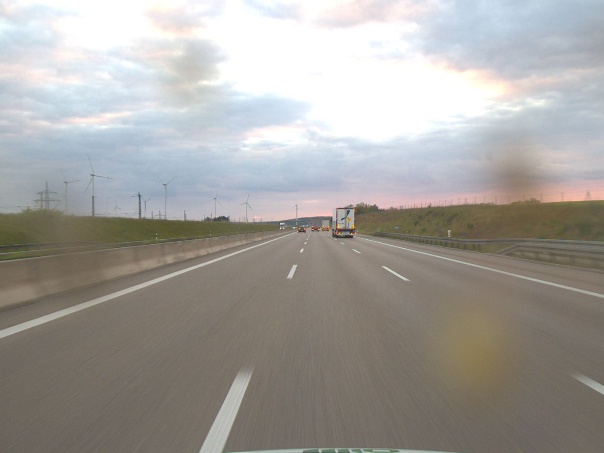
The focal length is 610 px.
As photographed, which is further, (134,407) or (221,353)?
(221,353)

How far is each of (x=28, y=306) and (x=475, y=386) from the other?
899 cm

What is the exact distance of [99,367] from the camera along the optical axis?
666 cm

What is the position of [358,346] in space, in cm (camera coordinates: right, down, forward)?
(71, 145, 776)

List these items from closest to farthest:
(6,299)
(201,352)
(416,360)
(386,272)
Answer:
(416,360) → (201,352) → (6,299) → (386,272)

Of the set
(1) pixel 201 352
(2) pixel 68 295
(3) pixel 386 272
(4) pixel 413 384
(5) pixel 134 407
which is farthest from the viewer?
(3) pixel 386 272

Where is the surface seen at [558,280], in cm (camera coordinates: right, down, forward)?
(746, 150, 1757)

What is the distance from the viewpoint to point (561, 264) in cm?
2462

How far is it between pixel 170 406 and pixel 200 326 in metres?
4.12

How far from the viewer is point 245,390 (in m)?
5.73

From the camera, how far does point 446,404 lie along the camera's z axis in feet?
17.2

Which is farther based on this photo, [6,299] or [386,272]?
[386,272]

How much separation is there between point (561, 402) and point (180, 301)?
8565mm

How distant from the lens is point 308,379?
6063 mm

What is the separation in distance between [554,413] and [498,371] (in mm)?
1395

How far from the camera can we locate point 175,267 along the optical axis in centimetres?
2243

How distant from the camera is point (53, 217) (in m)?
73.0

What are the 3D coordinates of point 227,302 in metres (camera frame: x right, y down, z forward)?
(-1.50, 1.45, 12.23)

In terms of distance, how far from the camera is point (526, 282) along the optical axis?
16867 mm

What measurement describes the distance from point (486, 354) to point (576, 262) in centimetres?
1860

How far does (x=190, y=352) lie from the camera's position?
24.2 ft

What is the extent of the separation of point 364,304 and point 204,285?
5.48 metres
